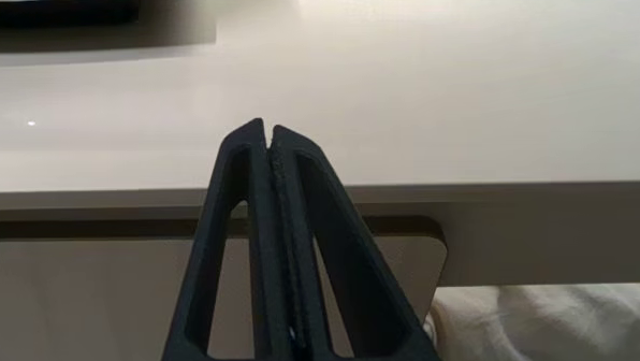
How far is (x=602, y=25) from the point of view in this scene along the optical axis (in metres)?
0.534

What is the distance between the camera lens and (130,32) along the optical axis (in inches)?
18.82

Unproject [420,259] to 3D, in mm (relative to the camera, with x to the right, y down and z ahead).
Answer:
(56, 47, 429)

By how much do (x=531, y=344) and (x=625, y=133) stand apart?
1.200 ft

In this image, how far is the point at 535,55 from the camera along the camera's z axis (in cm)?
49.9

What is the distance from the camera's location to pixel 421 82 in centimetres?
46.6

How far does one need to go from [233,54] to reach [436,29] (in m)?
0.146

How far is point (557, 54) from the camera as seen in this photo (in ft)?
1.646

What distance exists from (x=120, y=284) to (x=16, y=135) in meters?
0.108

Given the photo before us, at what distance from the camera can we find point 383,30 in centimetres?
50.7

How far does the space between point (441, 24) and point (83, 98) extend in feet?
0.845

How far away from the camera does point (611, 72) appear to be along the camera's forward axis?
492 mm

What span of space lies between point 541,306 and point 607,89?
1.094 feet

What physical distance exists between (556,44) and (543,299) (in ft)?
1.077

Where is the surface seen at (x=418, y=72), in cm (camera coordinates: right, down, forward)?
(6.1, -7.0, 47.3)

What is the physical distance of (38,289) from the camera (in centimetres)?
40.9

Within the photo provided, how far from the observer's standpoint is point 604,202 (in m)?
0.426

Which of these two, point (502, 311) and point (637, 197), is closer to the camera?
point (637, 197)

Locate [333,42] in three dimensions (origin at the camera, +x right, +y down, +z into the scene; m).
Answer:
(0.007, -0.095, 0.491)
